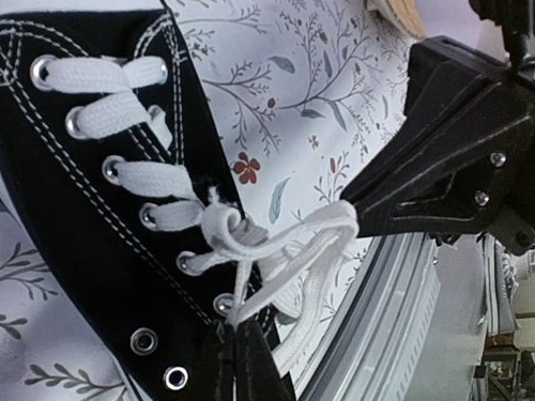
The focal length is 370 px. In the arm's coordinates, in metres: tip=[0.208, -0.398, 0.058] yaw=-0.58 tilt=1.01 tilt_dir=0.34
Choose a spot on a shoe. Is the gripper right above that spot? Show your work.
Shoe: at (92, 136)
Where the gripper would land: (191, 324)
Gap right in the image ≈ -0.039 m
Gap up in the image ≈ 0.054 m
Image right, in the arm's axes = (cos(yaw), sin(yaw)) = (cos(-0.58), sin(-0.58)) = (0.836, -0.548)
Image up, in the arm's axes = (-sin(yaw), cos(yaw)) = (0.548, 0.836)
Move = gap right × image right + gap up × image up = -0.039 × (0.836, -0.548) + 0.054 × (0.548, 0.836) = (-0.003, 0.067) m
New position = tip + move = (0.208, -0.398) + (-0.003, 0.067) = (0.205, -0.331) m
Length of the move = √((-0.003)² + 0.067²) = 0.067 m
Lined up (within 0.02 m)? 0.067 ≥ 0.02, so no
